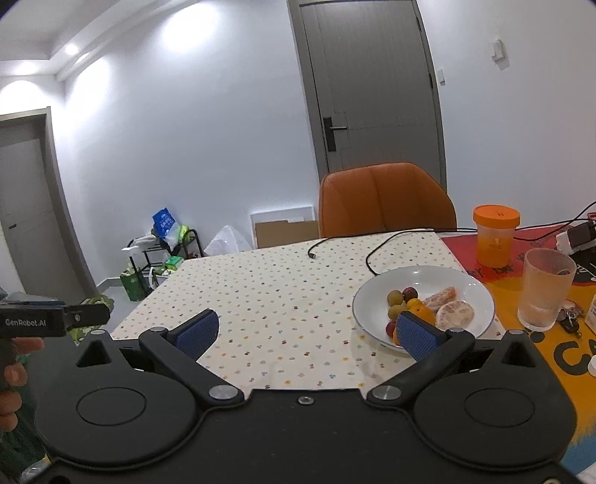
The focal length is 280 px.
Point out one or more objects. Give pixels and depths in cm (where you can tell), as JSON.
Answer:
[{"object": "orange-lidded jar", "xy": [495, 238], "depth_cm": 43.6}, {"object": "orange chair", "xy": [386, 199], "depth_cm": 86.6}, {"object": "ribbed glass", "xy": [546, 289]}, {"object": "white plate", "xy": [473, 290], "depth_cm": 36.2}]

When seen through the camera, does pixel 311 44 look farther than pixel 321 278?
Yes

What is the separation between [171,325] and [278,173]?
1528 millimetres

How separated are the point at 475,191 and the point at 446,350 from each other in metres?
1.576

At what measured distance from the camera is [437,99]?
1522mm

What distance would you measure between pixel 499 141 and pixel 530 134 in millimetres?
247

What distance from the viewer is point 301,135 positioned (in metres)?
1.736

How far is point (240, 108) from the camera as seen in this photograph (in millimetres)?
1699

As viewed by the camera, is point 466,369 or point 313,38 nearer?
point 466,369

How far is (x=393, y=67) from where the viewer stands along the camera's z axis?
1490 mm

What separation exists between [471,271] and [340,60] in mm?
1634

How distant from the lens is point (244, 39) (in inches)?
58.96

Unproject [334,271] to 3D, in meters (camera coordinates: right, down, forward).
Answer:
(0.057, 0.052, 0.566)

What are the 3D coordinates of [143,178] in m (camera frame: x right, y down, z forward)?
(-1.330, -0.550, 1.945)

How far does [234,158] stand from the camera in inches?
72.23

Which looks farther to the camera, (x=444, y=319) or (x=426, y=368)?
(x=444, y=319)

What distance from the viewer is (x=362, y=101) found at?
1.607 metres

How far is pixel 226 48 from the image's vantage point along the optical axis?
1.530m
